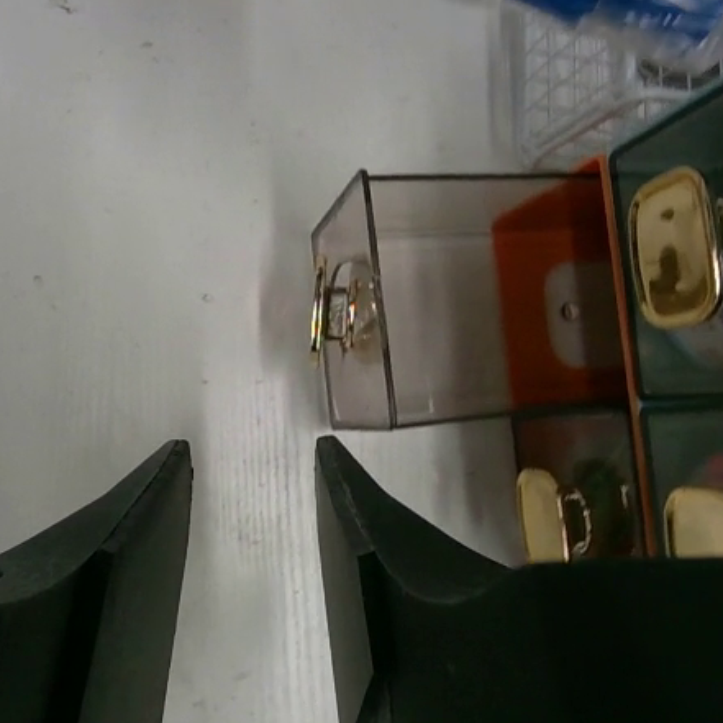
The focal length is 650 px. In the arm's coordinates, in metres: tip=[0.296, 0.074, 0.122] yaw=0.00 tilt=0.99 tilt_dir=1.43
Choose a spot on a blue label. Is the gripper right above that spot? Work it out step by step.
Blue label: at (677, 5)
Going straight down, the gripper lands at: (205, 448)
Offset right in the picture ≈ 0.072 m
Offset up in the picture ≈ 0.083 m
Picture right, in the arm's axes = (cos(yaw), sin(yaw)) = (cos(0.00), sin(0.00)) = (1.000, 0.000)
Picture up, in the arm's axes = (-sin(yaw), cos(yaw)) = (0.000, 1.000)
Move = offset right × picture right + offset up × picture up = 0.072 × (1.000, 0.000) + 0.083 × (0.000, 1.000) = (0.072, 0.083) m
New position = tip + move = (0.296, 0.074) + (0.072, 0.083) = (0.368, 0.157) m
Length of the move = √(0.072² + 0.083²) = 0.110 m
Lined up (within 0.02 m)? 0.110 ≥ 0.02, so no
